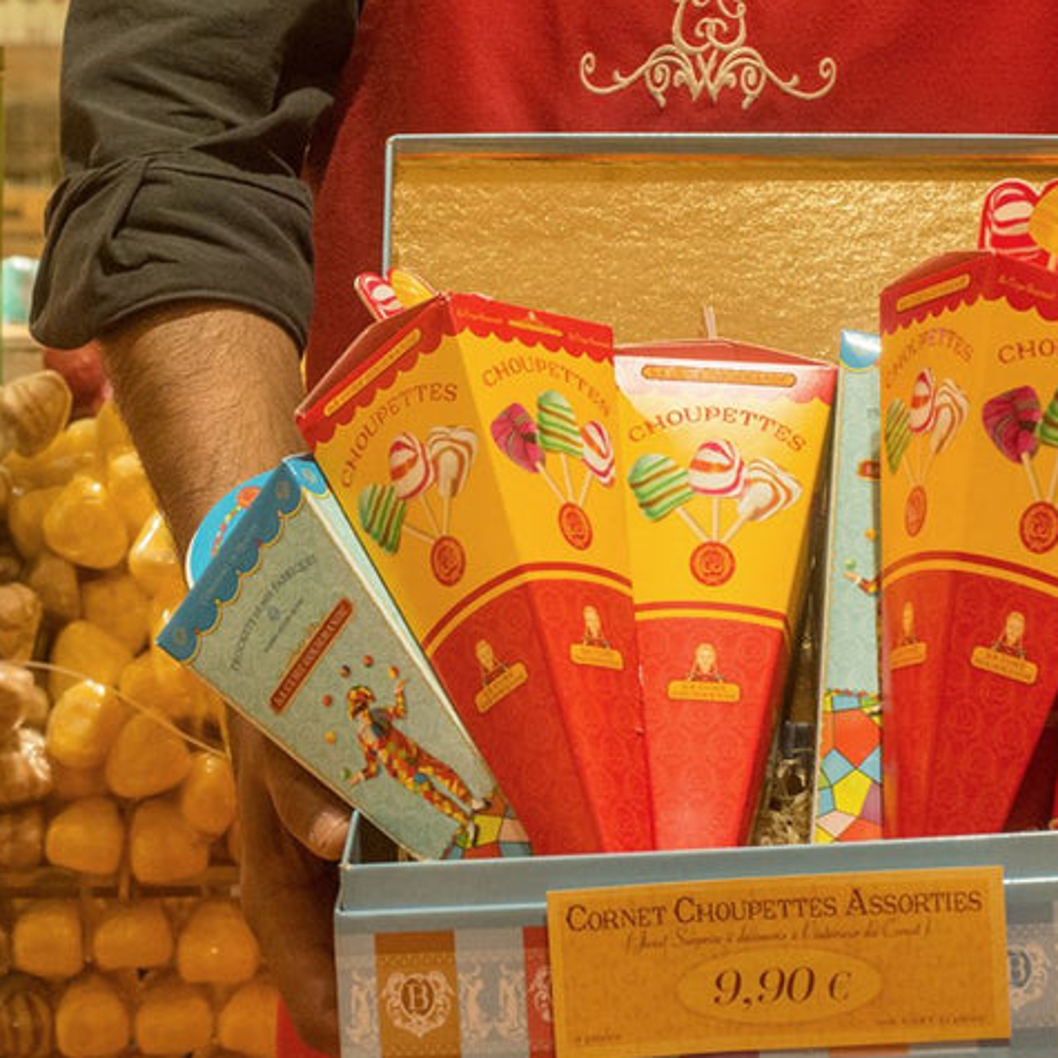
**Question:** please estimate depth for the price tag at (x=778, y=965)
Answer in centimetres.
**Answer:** About 104 centimetres.

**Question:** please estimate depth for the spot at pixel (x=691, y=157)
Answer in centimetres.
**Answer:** About 130 centimetres.

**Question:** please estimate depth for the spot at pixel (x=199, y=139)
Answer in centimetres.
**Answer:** About 134 centimetres.

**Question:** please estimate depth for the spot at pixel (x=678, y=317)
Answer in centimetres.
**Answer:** About 130 centimetres.

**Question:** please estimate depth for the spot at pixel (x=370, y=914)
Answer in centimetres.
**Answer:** About 104 centimetres.

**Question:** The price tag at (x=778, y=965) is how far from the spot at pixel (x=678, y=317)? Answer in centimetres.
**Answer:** 35 centimetres or so.

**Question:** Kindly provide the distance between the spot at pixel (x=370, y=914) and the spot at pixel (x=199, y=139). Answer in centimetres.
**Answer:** My estimate is 42 centimetres.

